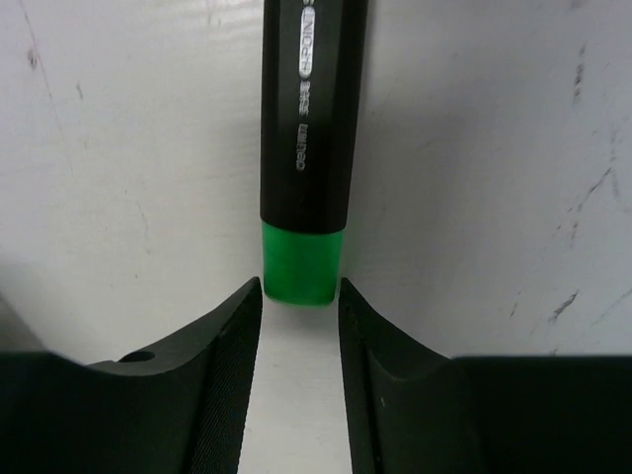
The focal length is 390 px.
Prompt: Does the green cap at pixel (301, 262) measure wider than 0.05 m across?
Response: nope

Prompt: Depth reading at the marker at pixel (312, 37)?
Response: 0.091 m

